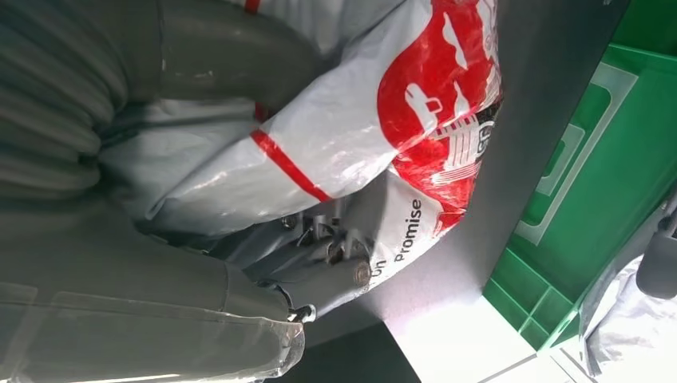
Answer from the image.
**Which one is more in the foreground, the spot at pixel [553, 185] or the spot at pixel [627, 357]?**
the spot at pixel [627, 357]

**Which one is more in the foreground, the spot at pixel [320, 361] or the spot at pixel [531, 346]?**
the spot at pixel [320, 361]

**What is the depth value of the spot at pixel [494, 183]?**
37.7cm

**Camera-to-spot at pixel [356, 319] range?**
37.0cm

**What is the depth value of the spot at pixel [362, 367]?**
34.5cm

